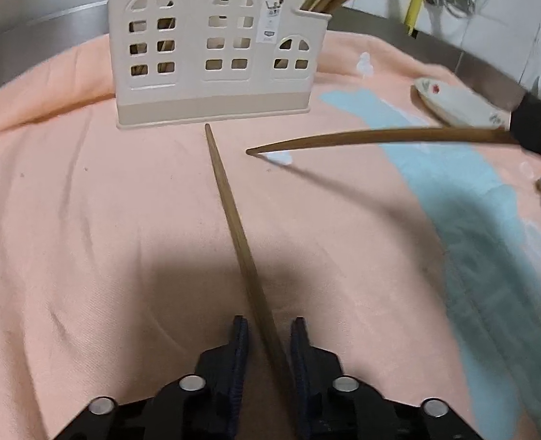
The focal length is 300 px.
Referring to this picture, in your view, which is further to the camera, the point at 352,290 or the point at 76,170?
the point at 76,170

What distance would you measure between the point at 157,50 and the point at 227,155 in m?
0.107

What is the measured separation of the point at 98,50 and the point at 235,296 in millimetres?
294

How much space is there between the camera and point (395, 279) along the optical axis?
0.155 m

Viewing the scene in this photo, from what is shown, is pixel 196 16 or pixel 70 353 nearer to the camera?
pixel 70 353

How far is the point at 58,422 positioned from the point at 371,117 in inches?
14.74

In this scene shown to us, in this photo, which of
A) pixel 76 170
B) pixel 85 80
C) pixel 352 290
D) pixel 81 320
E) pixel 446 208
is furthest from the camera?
pixel 85 80

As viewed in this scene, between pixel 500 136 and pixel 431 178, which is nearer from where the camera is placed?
pixel 500 136

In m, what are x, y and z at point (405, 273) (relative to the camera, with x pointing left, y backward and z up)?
(-0.078, -0.159, -0.029)

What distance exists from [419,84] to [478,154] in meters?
0.168

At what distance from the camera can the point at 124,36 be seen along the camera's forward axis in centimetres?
17.9

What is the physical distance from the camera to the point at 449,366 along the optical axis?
0.388ft

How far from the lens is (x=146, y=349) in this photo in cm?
10.9

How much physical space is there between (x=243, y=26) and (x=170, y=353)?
0.767 feet

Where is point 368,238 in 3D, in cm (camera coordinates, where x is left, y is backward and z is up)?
(-6.0, -17.5, -1.1)

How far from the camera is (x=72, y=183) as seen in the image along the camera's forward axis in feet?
0.573

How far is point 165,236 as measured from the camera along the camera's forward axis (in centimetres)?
15.4

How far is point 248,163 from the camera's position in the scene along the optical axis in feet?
0.698

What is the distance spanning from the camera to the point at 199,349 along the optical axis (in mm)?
112

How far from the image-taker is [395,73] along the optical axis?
426mm

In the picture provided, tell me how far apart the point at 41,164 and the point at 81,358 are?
171 mm

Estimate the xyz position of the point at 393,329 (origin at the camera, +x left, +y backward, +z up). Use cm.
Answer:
(-6.1, -13.2, -5.3)

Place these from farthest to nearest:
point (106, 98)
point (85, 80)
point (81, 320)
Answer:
point (106, 98) → point (85, 80) → point (81, 320)
